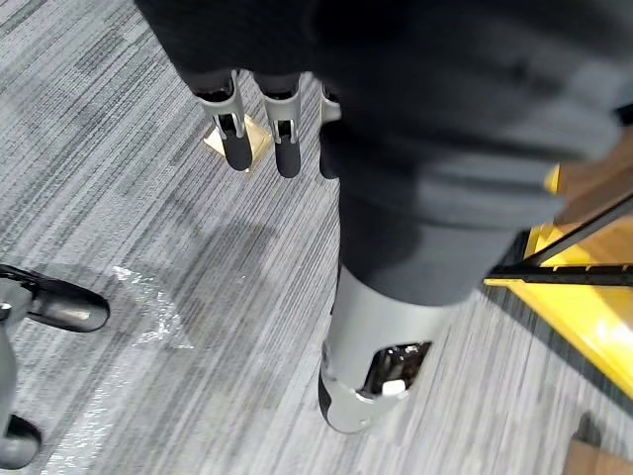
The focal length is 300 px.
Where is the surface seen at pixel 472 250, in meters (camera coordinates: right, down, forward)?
(0.034, 0.001, 0.069)

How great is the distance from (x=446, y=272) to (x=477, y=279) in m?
0.011

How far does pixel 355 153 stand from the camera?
0.064 meters

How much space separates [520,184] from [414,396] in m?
0.776

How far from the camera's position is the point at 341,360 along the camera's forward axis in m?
0.101

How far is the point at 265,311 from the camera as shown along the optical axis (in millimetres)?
617

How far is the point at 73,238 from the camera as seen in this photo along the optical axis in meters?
0.528

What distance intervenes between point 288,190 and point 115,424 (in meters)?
0.539

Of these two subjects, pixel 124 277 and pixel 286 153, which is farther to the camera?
pixel 124 277

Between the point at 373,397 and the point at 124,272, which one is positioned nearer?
the point at 373,397

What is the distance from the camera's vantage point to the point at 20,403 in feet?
1.552

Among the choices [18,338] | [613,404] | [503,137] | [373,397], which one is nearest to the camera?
[503,137]

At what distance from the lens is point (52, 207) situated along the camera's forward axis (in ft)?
1.726

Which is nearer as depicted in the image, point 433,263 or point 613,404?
point 433,263

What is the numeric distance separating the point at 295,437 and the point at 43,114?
0.776m

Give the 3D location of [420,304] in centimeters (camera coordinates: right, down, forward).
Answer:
(2.5, 1.5, 7.8)

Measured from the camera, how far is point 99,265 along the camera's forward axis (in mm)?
535

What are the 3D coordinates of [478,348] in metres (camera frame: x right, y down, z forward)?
(0.422, 0.283, 0.824)

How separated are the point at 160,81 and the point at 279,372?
2.167 ft

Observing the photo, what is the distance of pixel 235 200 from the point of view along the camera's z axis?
641 mm

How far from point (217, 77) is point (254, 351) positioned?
1.861ft

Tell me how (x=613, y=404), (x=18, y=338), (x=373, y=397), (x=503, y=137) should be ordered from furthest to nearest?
(x=613, y=404) > (x=18, y=338) > (x=373, y=397) > (x=503, y=137)

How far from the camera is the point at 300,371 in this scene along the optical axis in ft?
2.039
